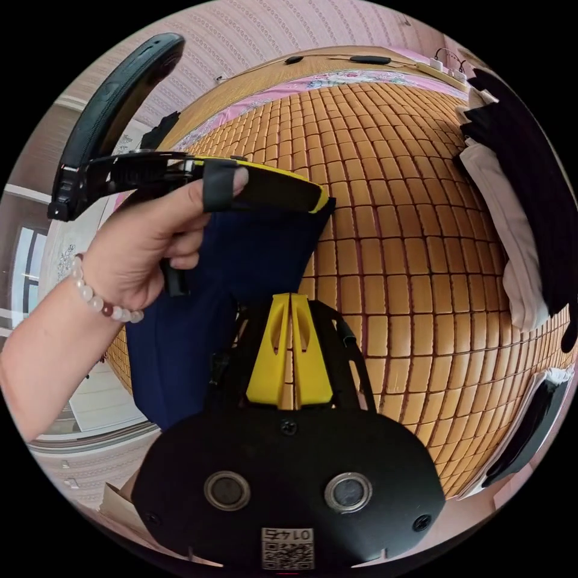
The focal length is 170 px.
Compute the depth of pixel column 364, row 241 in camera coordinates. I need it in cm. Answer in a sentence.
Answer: From where the picture was taken, pixel column 364, row 241 is about 18.1 centimeters away.
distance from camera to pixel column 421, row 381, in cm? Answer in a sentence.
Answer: Measured from the camera, pixel column 421, row 381 is 13.9 centimeters away.
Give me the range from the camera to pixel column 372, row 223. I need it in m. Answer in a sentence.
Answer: The camera sees pixel column 372, row 223 at a depth of 0.178 meters.
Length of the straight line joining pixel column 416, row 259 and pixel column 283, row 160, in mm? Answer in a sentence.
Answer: The segment joining pixel column 416, row 259 and pixel column 283, row 160 has a length of 257 millimeters.
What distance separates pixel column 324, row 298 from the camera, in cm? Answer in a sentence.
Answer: Seen from the camera, pixel column 324, row 298 lies at a depth of 19.2 centimeters.
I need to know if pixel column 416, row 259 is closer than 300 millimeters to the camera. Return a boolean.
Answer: True
